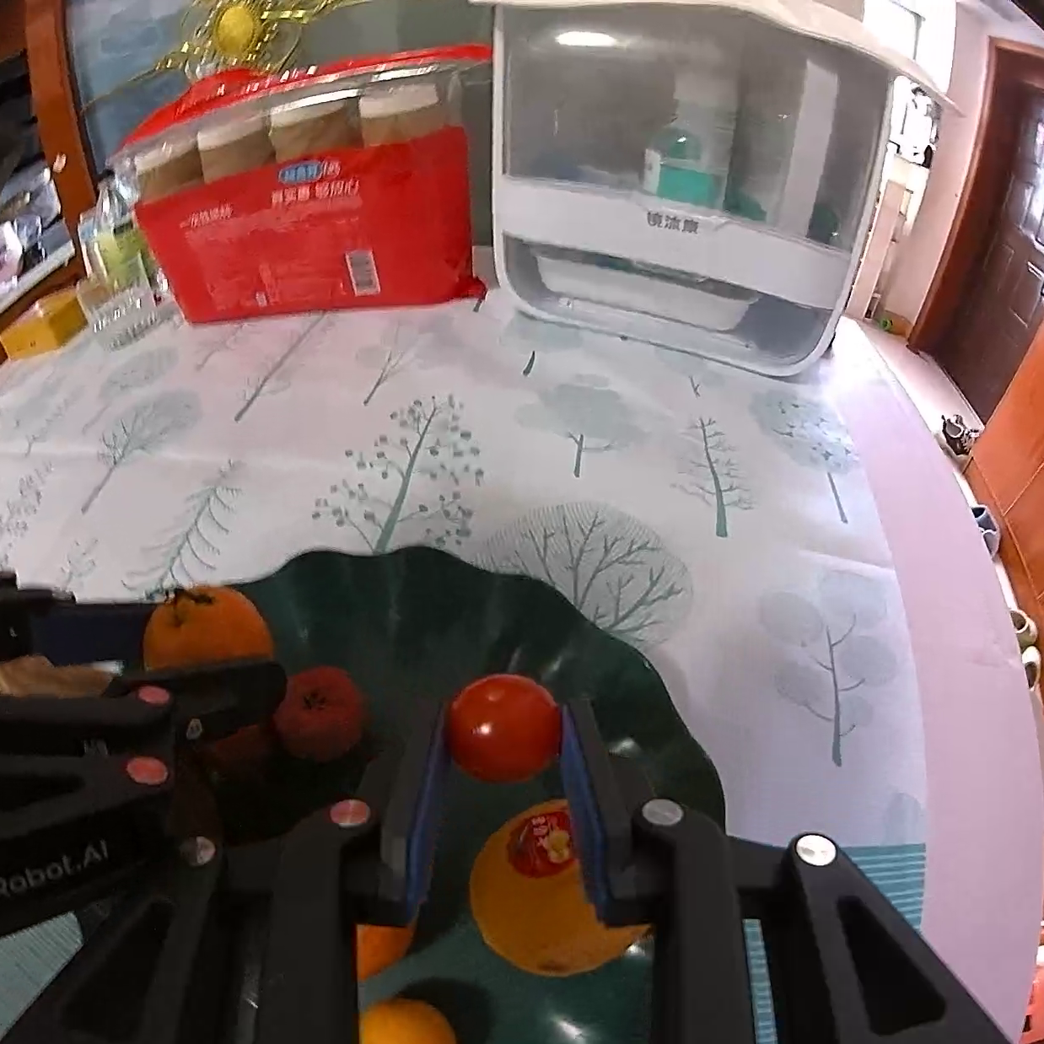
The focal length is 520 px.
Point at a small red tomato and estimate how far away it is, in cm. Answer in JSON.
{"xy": [503, 728], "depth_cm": 11.2}
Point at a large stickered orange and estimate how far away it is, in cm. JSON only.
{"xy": [544, 903], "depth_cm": 10.6}
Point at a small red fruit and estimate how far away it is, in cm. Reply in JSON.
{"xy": [320, 713], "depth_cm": 15.6}
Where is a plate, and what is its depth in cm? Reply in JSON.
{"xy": [468, 608], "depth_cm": 19.3}
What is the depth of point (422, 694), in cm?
18.4
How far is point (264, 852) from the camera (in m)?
0.070
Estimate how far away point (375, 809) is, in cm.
8.0
